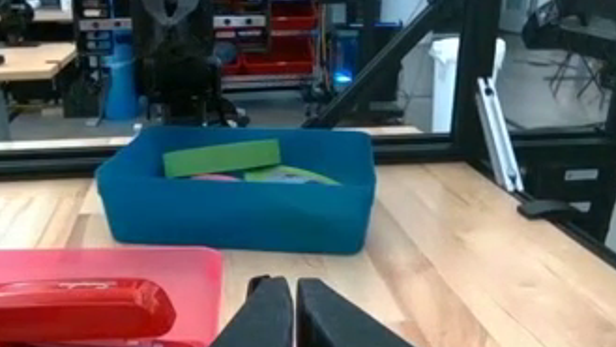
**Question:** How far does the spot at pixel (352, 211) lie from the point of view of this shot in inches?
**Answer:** roughly 20.5 inches

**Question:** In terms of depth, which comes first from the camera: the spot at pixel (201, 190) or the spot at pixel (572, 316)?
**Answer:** the spot at pixel (572, 316)

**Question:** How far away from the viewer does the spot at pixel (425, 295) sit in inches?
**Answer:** roughly 18.8 inches

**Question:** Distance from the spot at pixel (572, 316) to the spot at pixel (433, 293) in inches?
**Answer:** roughly 3.8 inches

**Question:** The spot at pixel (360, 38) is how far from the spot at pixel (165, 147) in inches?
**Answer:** roughly 143.7 inches

